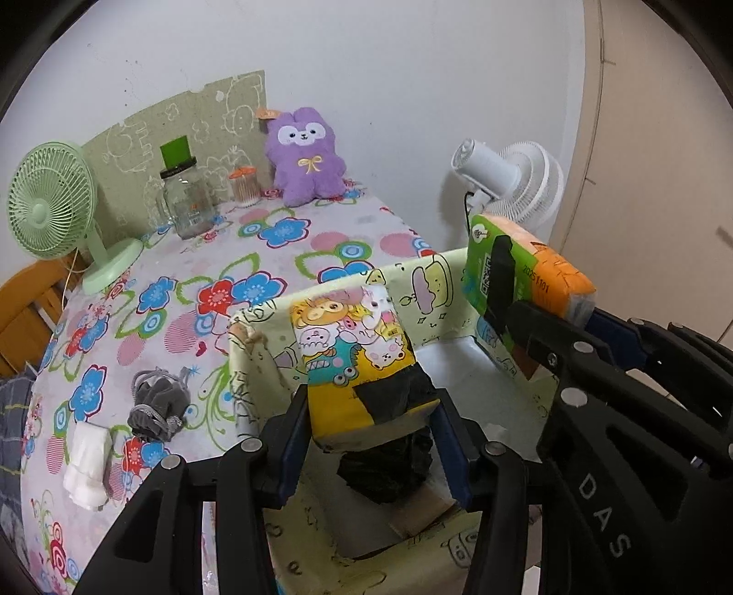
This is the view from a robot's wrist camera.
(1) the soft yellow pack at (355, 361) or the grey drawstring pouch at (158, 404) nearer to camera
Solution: the soft yellow pack
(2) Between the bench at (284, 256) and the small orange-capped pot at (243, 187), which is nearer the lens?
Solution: the bench
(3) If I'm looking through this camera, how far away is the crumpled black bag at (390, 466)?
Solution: 148 mm
